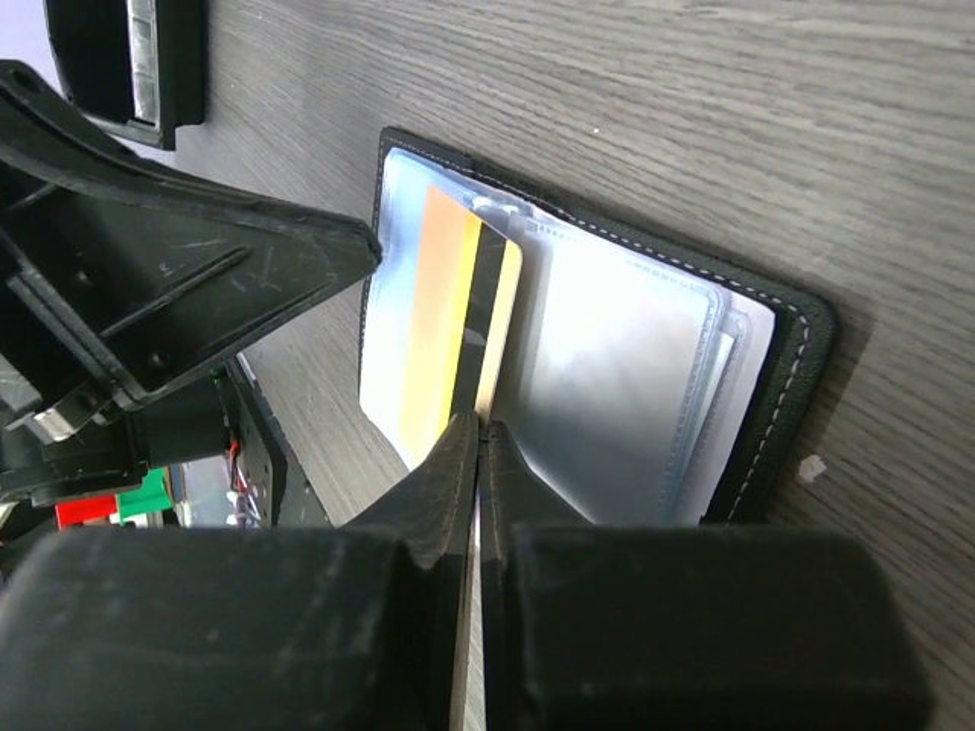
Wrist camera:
From the gripper, is the wallet @ (648, 369) toward the right or left edge of the image?
right
Gripper fingertips to the card holder @ (789, 366), straight line: at most 0.1 metres? (yes/no)
yes
